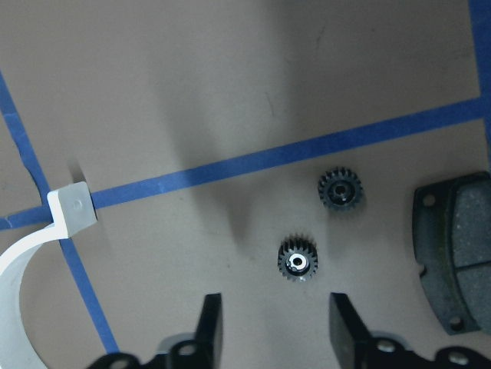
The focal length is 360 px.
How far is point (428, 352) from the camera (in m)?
0.208
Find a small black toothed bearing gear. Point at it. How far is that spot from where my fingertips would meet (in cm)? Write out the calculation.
Where the fingertips would meet: at (275, 313), depth ~ 16.0 cm
Small black toothed bearing gear: at (297, 253), depth ~ 19.5 cm
Ahead = object depth - fingertip depth = 19.5 - 16.0 = 3.5 cm
Right of the fingertips ~ 1.5 cm
Down from the fingertips ~ -2.1 cm
Straight-line distance = sqrt(ahead**2 + right**2 + down**2) = sqrt(3.5**2 + 1.5**2 + (-2.1)**2) = 4.3 cm
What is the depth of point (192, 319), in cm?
22.2
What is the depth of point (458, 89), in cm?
16.7
